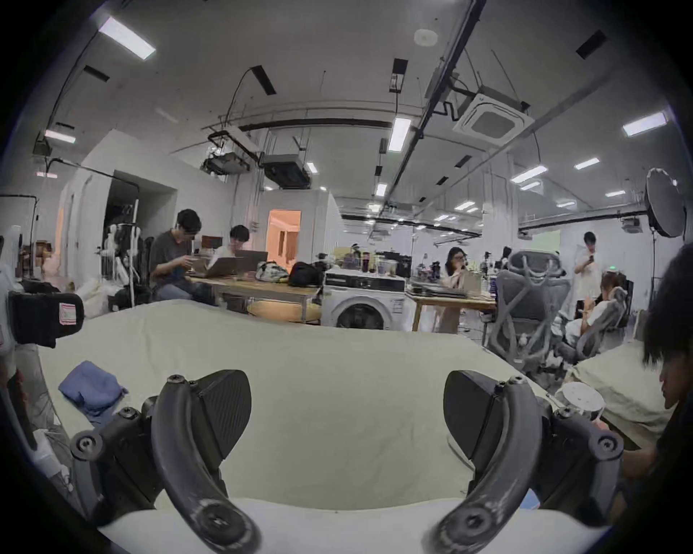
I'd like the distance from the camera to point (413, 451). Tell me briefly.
0.32 m.
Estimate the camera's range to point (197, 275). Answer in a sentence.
I'd say 1.26 m.
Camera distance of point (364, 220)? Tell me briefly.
Depth: 8.28 m.
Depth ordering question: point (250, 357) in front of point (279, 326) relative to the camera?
yes
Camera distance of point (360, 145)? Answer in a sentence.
That's 6.40 m.
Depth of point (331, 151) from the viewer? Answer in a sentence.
I'd say 6.89 m.
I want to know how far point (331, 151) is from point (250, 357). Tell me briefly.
Approximately 8.05 m.
